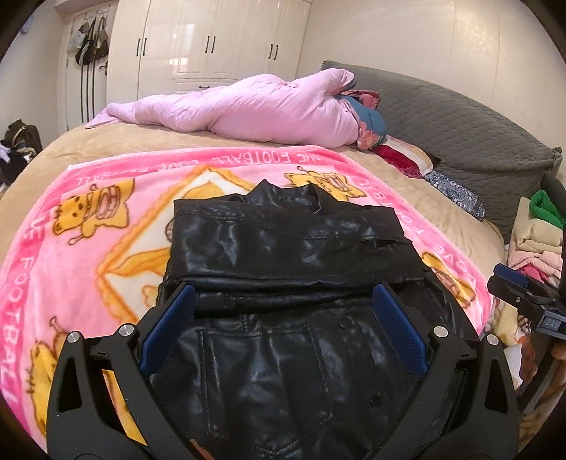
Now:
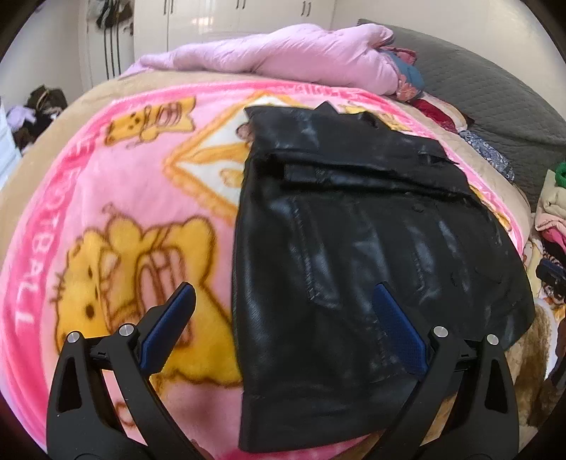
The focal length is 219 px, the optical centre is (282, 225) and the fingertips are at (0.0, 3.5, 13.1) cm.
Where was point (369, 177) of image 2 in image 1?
[291, 294]
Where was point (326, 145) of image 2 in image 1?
[243, 260]
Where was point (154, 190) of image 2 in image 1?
[88, 306]
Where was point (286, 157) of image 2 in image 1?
[196, 285]
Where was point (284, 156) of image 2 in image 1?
[194, 283]
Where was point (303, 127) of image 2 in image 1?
[222, 237]
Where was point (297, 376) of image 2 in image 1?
out of view
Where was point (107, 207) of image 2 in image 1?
[52, 320]
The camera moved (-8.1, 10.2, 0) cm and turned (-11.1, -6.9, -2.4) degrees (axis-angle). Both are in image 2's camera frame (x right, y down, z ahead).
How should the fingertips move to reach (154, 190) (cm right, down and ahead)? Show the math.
In image 1: (88, 306)
Lens distortion: too large to triangulate
Depth ≈ 23.9 cm
Right of the camera ≈ -16.2 cm
Down from the camera ≈ -4.4 cm
Offset = (right, down, depth) - fingertips = (-16.2, -4.4, 23.9) - (0.0, 3.5, 13.1) = (-16.2, -7.9, 10.8) cm
Would closing now pinch that exact spot? no
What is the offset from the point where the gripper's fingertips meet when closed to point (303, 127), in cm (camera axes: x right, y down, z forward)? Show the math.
In image 1: (222, 237)
Lens distortion: too large to triangulate
Depth ≈ 31.5 cm
Right of the camera ≈ 3.2 cm
Down from the camera ≈ -15.2 cm
Offset = (right, down, depth) - fingertips = (3.2, -15.2, 31.5) - (0.0, 3.5, 13.1) = (3.2, -18.7, 18.4) cm
Would closing now pinch that exact spot? no
